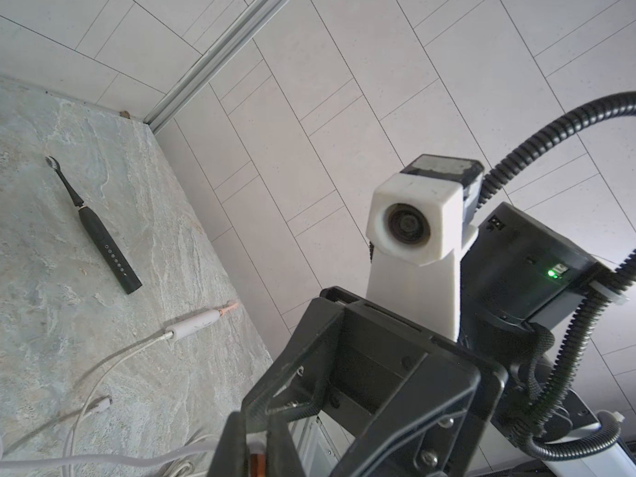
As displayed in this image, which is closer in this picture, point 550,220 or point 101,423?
point 101,423

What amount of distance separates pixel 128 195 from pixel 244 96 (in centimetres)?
32.4

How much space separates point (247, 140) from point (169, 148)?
0.204m

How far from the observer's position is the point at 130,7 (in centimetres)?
44.5

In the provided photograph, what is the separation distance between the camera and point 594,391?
2.200 ft

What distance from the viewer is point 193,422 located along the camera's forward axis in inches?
16.05

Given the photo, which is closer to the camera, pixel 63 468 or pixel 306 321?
pixel 306 321

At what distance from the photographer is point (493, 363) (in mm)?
157

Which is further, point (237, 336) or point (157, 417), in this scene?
point (237, 336)

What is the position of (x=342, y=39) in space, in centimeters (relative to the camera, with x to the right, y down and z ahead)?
(3.9, -35.7, 62.2)

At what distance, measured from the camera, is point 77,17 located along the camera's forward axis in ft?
1.317

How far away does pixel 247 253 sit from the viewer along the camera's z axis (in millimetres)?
710

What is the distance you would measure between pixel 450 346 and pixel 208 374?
43.0cm

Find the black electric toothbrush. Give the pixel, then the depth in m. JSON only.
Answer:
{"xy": [102, 234], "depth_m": 0.387}

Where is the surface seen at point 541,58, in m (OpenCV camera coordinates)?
(0.352, -0.273, 0.591)

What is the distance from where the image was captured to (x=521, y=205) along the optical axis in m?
0.628

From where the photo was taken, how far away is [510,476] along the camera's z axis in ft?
1.370

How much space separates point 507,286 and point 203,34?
64.9 cm
